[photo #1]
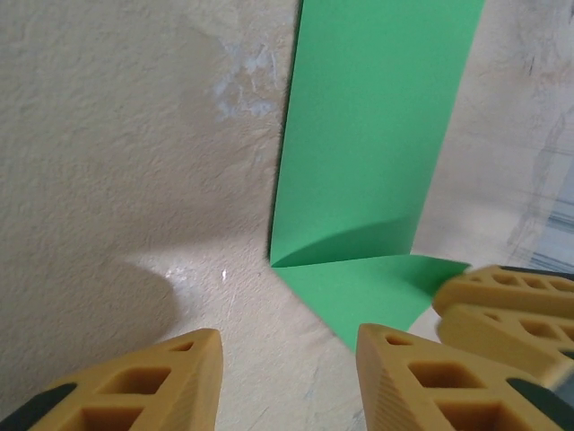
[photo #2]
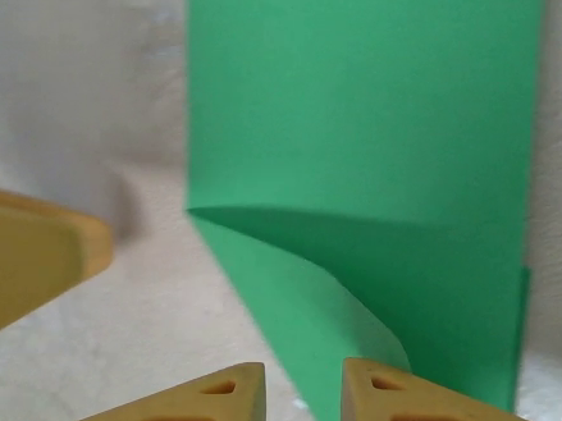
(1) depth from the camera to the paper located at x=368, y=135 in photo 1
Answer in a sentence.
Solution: The paper located at x=368, y=135 in photo 1 sits about 13.0 centimetres away.
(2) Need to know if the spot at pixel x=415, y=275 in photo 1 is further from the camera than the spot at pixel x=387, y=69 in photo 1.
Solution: Yes.
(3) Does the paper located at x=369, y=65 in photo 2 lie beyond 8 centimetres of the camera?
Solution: Yes.
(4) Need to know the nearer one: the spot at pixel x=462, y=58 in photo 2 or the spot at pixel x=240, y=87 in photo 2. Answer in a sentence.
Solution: The spot at pixel x=462, y=58 in photo 2 is closer to the camera.
